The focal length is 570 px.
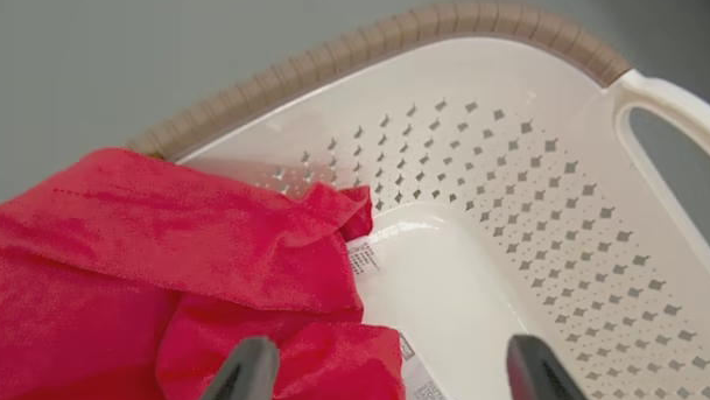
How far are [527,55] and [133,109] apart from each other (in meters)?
0.239

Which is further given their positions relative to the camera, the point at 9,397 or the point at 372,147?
the point at 372,147

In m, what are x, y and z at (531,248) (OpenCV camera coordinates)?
(0.094, 0.026, 0.301)

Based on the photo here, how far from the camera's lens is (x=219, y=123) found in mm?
199

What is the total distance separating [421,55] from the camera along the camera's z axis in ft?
0.728

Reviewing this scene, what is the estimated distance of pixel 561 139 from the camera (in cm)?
24.3

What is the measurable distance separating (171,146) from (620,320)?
8.32 inches

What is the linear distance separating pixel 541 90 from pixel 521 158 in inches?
1.67

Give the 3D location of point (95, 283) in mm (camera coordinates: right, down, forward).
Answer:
(-86, 28, 188)

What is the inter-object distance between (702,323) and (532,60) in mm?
125

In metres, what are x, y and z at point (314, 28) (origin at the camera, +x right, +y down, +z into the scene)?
(-0.025, -0.106, 0.383)

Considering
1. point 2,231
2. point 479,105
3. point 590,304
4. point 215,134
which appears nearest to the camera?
point 2,231

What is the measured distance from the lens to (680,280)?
0.730 ft

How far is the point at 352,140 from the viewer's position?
24.9cm

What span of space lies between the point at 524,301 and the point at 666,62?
20.2cm

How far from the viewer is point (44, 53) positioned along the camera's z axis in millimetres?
365

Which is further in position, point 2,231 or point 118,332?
point 118,332

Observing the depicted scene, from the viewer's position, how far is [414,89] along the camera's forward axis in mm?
239

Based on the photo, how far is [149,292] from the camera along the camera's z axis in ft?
0.702

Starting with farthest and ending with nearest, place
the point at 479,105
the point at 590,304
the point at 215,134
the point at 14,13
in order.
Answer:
the point at 14,13
the point at 590,304
the point at 479,105
the point at 215,134

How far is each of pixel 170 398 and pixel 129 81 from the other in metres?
0.205

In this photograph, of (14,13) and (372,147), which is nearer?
(372,147)

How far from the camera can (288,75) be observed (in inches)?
7.94
